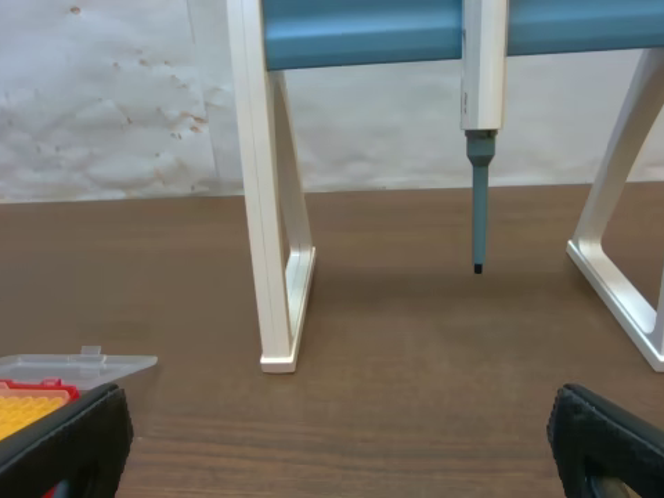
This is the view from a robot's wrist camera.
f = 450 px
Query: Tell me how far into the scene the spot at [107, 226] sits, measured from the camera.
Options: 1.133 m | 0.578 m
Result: 0.578 m
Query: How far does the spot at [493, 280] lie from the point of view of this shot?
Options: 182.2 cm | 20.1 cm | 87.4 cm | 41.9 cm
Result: 41.9 cm
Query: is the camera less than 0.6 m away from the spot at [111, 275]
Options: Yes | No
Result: Yes
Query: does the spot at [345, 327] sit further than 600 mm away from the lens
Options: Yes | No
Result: No
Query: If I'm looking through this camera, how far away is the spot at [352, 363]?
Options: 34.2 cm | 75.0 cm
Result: 34.2 cm
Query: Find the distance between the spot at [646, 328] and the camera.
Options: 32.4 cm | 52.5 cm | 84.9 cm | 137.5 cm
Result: 32.4 cm
